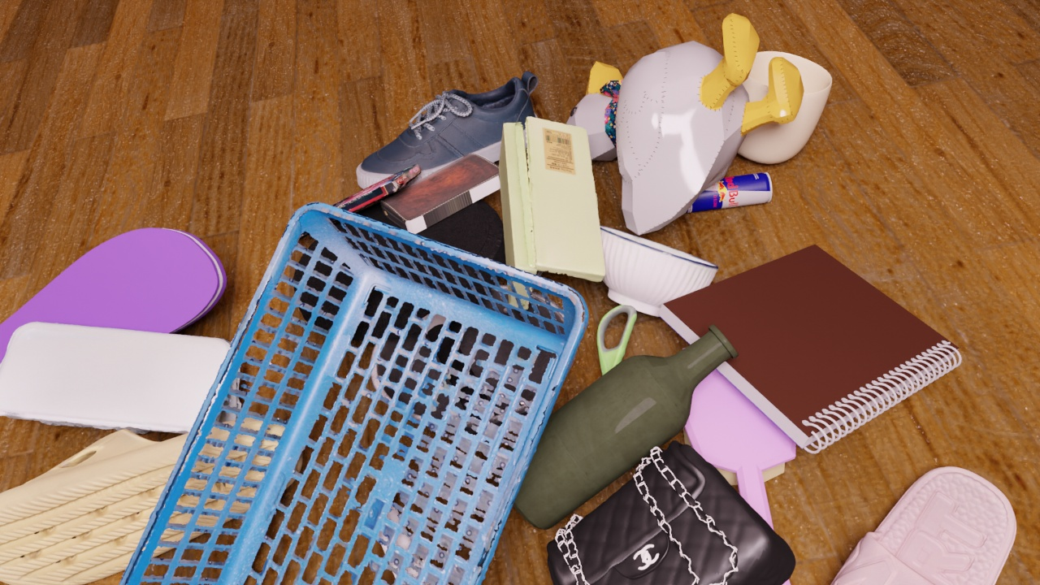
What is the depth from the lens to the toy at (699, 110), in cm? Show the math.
Edges: (618, 169), (798, 70)
Physical size across the line of sight ≈ 21.1 cm
Size in pixels = √((798 − 618)² + (169 − 70)²) = 205 px
Focal length ≈ 750 px
Distance = focal length × physical size ÷ size in pixels = 750 × 21.1 ÷ 205 = 77.2 cm
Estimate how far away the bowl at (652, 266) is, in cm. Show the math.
Edges: (601, 231), (717, 271)
Physical size across the line of sight ≈ 11.7 cm
Size in pixels = √((717 − 601)² + (271 − 231)²) = 123 px
Distance = focal length × physical size ÷ size in pixels = 750 × 11.7 ÷ 123 = 71.3 cm
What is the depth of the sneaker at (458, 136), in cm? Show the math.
Edges: (359, 185), (535, 76)
Physical size across the line of sight ≈ 24.0 cm
Size in pixels = √((535 − 359)² + (185 − 76)²) = 207 px
Distance = focal length × physical size ÷ size in pixels = 750 × 24.0 ÷ 207 = 87.0 cm
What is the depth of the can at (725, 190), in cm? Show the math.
Edges: (692, 203), (772, 192)
Physical size across the line of sight ≈ 8.5 cm
Size in pixels = √((772 − 692)² + (203 − 192)²) = 81 px
Distance = focal length × physical size ÷ size in pixels = 750 × 8.5 ÷ 81 = 78.7 cm
